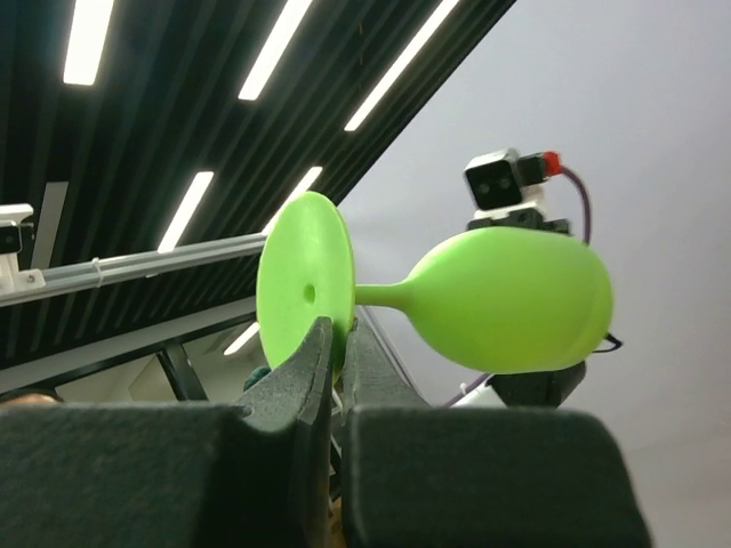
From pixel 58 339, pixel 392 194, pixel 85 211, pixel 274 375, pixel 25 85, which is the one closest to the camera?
pixel 274 375

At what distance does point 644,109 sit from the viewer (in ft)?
1.965

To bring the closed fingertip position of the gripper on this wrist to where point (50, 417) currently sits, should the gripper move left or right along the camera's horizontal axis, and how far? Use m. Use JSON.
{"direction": "left", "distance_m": 0.017}

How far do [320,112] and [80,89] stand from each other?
152.4 cm

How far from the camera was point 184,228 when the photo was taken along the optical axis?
3.501 m

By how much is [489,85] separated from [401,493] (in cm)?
80.4

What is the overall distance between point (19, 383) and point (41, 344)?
1.108 ft

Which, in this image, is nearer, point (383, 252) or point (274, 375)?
point (274, 375)

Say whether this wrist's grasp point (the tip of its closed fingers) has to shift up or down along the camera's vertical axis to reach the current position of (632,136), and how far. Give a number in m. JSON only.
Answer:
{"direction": "up", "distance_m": 0.208}

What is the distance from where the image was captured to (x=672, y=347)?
64.1 centimetres

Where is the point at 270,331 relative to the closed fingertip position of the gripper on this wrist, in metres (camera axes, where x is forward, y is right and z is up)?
(0.039, -0.032, -0.006)

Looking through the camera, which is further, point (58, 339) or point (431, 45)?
point (58, 339)

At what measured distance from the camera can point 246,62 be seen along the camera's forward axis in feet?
7.823

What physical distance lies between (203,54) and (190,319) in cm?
301.1

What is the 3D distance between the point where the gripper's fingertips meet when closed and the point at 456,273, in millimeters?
67

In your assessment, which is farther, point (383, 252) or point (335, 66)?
point (335, 66)

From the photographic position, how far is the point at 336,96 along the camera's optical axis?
10.150 ft

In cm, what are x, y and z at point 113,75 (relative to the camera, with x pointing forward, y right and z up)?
(206.1, -116.5, 91.5)

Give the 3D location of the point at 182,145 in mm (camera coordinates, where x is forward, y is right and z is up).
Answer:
(2679, -1091, 761)

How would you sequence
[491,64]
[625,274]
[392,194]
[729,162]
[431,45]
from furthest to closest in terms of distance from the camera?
[431,45] → [392,194] → [491,64] → [625,274] → [729,162]

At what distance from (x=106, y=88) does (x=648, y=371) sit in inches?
95.05

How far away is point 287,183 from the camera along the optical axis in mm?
3755

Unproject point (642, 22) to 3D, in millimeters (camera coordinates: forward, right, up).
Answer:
(576, 367, 326)

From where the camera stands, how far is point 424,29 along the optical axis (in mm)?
2961

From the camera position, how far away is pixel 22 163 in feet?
7.301

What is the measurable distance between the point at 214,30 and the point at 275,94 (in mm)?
623

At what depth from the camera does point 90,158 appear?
240.6 centimetres
